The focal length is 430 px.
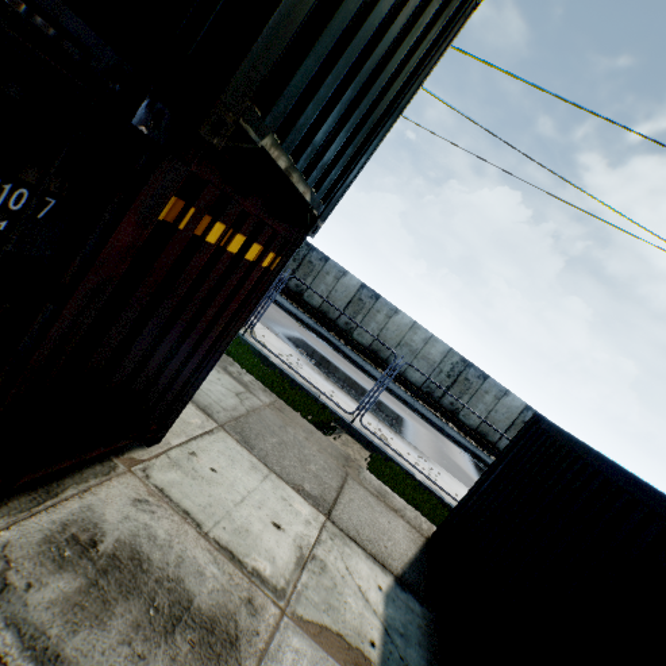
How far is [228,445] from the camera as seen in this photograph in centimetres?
612

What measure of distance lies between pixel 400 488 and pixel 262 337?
6.21m

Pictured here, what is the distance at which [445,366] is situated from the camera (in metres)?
23.8

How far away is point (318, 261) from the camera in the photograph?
2514 cm

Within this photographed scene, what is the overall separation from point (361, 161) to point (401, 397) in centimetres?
1775

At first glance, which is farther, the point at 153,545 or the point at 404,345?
the point at 404,345

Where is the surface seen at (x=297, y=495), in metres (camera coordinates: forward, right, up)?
(6.16, -0.50, -2.33)

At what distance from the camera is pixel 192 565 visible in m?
3.84

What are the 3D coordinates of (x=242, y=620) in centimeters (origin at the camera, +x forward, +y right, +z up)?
(366, -77, -247)

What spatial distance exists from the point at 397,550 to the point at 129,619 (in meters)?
4.58

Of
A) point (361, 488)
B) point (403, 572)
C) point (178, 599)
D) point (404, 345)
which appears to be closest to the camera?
point (178, 599)

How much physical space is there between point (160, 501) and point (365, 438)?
287 inches

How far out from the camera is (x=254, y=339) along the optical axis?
11.7 meters

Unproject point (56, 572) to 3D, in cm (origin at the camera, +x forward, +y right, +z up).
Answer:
(300, -194, -168)

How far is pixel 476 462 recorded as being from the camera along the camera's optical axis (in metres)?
19.9

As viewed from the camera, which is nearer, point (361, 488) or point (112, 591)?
point (112, 591)

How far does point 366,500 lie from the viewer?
7.57 m

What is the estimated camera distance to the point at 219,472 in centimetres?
538

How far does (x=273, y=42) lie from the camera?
232cm

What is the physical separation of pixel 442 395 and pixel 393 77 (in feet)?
70.1

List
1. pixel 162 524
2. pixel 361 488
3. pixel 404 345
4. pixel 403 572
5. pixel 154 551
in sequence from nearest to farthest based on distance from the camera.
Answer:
pixel 154 551 → pixel 162 524 → pixel 403 572 → pixel 361 488 → pixel 404 345

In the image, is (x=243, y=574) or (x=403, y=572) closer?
(x=243, y=574)

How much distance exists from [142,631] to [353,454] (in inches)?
277
